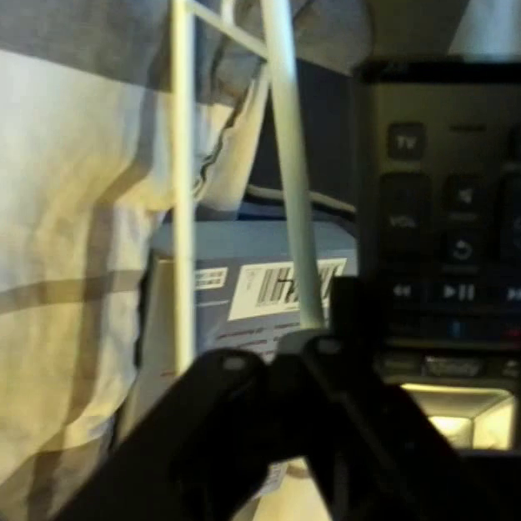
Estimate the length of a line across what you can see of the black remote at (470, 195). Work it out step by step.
True size ~ 6.6 cm
Opposite edges: (470, 61), (470, 348)
Apparent size = 348 - 61 = 287 px
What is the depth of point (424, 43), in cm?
25.1
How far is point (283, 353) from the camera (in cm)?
12.9
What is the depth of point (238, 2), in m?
0.191
